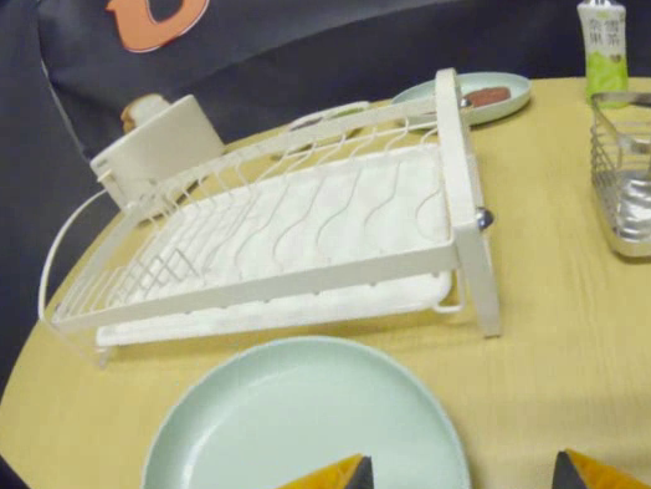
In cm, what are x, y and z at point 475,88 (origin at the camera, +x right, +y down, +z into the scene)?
(20.8, -29.0, 56.0)

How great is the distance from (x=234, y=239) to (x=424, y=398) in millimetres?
285

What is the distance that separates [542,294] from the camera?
0.212 metres

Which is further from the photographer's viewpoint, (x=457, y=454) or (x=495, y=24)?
(x=495, y=24)

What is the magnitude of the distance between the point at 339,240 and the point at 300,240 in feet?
0.131

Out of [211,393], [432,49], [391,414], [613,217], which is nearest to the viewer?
[391,414]

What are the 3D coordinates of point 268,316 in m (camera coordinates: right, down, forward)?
(-0.039, 0.053, 0.264)

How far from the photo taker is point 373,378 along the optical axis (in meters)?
0.202

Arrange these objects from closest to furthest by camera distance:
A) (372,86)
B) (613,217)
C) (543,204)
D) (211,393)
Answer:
(613,217), (211,393), (543,204), (372,86)

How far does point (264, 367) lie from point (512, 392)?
150 millimetres

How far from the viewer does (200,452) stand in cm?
22.3

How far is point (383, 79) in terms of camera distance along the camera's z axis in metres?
0.728

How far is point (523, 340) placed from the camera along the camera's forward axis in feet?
0.630

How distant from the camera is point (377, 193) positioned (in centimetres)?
36.9

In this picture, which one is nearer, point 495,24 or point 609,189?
point 609,189

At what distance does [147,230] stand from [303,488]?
0.568 metres

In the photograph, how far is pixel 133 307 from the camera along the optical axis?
259 millimetres

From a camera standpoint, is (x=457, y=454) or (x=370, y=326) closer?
(x=457, y=454)

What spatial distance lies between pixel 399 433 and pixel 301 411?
0.064 meters

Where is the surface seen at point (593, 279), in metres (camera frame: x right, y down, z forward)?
(0.161, 0.021, 0.204)

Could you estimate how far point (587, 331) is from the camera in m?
0.178

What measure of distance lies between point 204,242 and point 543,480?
39.9cm

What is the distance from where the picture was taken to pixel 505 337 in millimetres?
198
